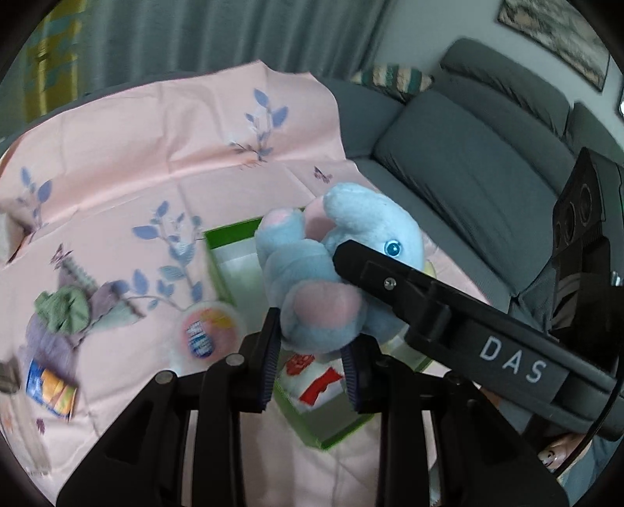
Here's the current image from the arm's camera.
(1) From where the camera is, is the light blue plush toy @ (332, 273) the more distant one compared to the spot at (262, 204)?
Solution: No.
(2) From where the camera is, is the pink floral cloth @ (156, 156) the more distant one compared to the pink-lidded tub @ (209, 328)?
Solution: Yes.
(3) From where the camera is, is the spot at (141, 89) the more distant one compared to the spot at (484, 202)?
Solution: No.
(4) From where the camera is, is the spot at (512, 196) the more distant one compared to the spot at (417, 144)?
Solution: No.
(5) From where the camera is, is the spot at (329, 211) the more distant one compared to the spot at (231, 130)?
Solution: No.
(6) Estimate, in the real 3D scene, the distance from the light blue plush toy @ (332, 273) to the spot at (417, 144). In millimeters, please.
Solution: Approx. 731 mm.
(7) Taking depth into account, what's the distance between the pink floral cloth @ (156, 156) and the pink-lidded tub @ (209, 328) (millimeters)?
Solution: Approx. 446 mm.
